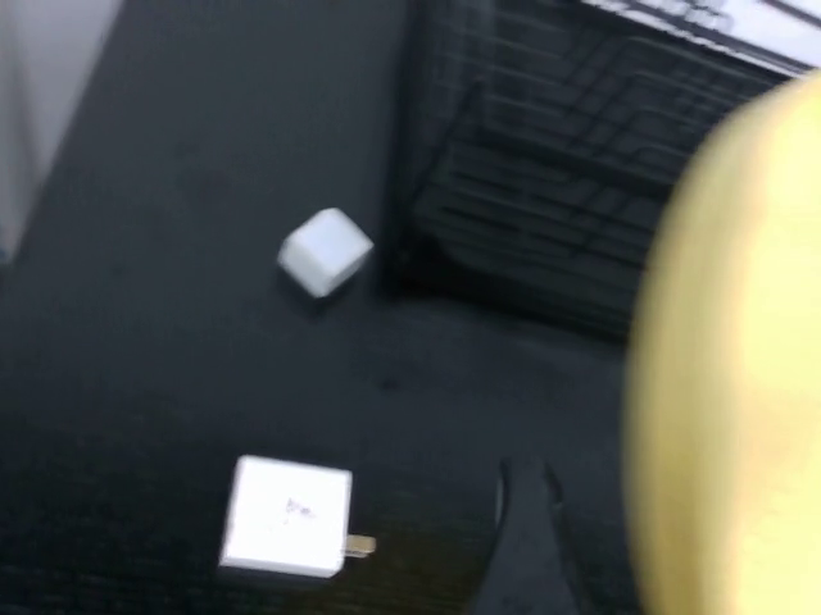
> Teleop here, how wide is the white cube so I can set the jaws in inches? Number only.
2
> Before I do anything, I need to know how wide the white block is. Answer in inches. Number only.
2
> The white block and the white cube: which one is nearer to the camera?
white block
